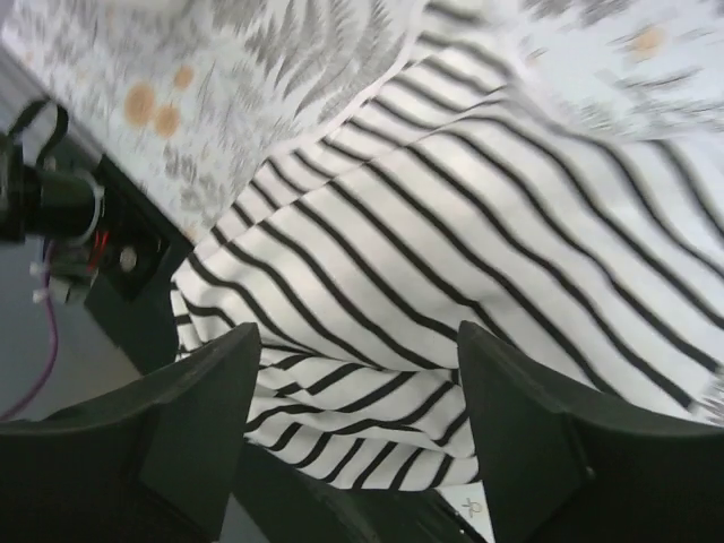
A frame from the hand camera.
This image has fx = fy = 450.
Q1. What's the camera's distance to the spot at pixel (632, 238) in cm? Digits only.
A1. 20.0

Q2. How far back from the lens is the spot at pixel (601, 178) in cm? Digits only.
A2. 20.4

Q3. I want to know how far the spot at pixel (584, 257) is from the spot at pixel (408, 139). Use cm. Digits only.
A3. 12.3

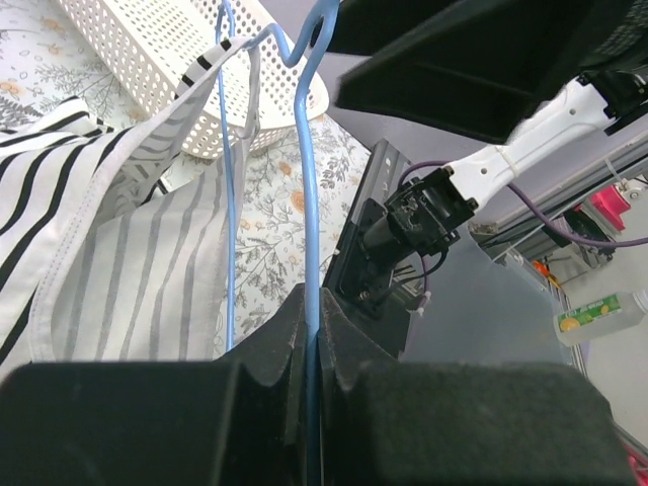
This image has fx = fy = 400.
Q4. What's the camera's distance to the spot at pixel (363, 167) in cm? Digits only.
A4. 66.0

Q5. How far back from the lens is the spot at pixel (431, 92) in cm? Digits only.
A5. 16.8

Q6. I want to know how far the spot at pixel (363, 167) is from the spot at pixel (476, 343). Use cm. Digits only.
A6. 32.6

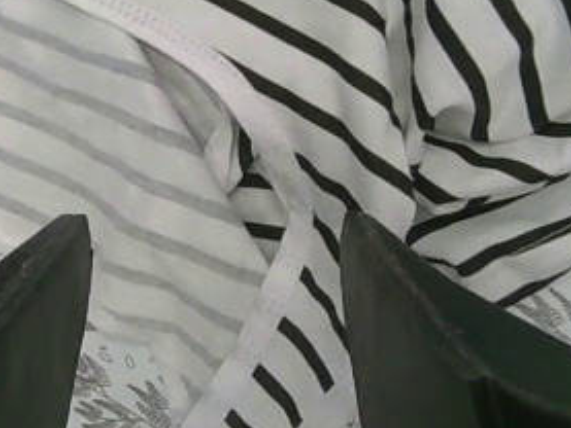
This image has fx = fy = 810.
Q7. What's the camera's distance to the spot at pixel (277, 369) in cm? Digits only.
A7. 27.8

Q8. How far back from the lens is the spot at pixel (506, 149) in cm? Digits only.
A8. 25.3

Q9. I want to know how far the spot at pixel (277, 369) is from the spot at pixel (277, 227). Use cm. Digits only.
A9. 5.0

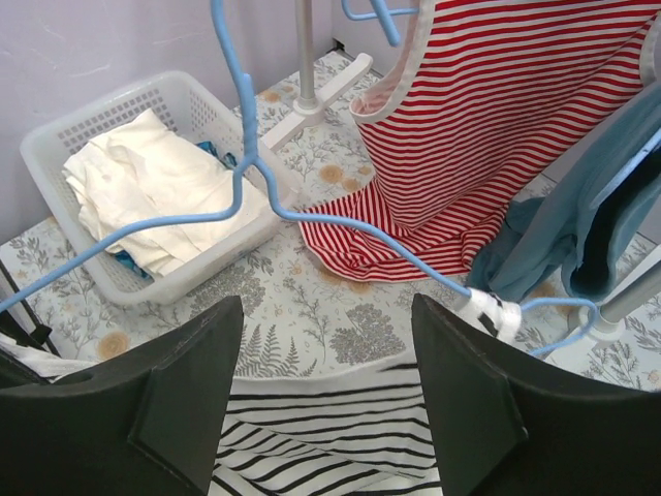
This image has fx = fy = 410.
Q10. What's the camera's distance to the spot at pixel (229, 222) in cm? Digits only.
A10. 56.0

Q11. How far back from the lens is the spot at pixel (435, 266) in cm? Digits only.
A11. 57.6

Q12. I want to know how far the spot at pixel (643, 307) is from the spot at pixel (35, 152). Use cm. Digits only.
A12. 86.7

